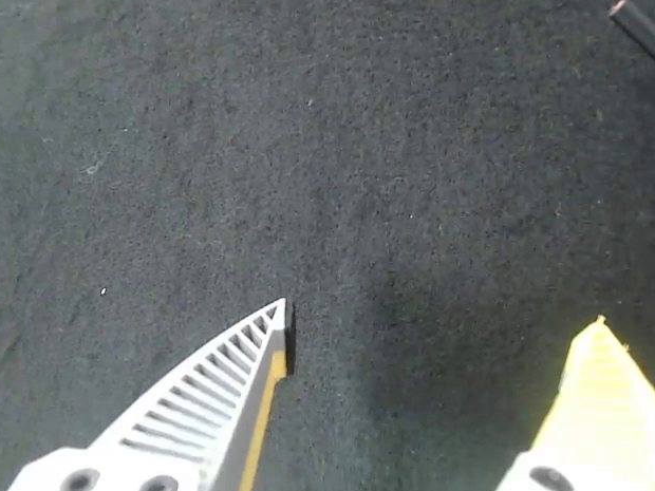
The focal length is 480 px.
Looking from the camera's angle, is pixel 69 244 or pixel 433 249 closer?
pixel 433 249

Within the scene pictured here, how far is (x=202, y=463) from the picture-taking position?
0.262ft

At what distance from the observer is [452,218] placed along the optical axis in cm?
14.7

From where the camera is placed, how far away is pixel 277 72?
0.174m

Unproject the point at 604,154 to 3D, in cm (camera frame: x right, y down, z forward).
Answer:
(7.9, -2.6, 13.9)

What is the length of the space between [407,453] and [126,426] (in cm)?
8.4

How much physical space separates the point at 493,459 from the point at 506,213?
2.70 inches

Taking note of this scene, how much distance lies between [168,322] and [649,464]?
5.58 inches

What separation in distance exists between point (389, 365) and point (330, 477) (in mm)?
37

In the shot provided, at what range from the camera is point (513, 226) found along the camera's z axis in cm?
14.2

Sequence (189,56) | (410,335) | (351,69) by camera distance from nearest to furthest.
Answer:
(410,335) < (351,69) < (189,56)

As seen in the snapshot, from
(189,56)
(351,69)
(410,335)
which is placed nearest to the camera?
(410,335)

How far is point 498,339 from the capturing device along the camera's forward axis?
0.453 ft

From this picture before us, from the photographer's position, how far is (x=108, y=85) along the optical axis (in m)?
0.195

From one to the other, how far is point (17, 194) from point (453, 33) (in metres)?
0.183

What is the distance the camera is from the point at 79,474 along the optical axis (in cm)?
7.3

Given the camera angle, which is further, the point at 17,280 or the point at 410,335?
the point at 17,280

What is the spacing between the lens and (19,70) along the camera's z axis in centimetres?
21.1

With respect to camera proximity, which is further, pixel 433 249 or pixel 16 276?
pixel 16 276

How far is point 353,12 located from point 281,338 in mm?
120

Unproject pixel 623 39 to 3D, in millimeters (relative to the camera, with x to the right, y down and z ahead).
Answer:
(88, -61, 143)

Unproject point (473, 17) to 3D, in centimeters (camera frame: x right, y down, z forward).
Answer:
(4.7, -7.4, 15.7)

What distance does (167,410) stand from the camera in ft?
0.297
